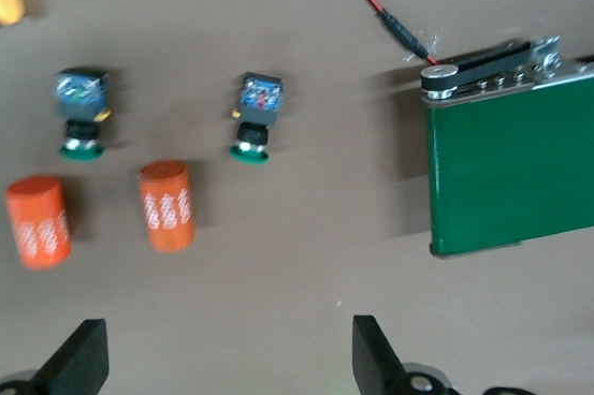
how far left right up down to get on the orange cylinder at [34, 201]
(Unit: mm)
left: 196mm / up: 13mm
how far do the fingers have to go forward to get to the orange cylinder at [34, 201]
(Unit: mm)
218mm
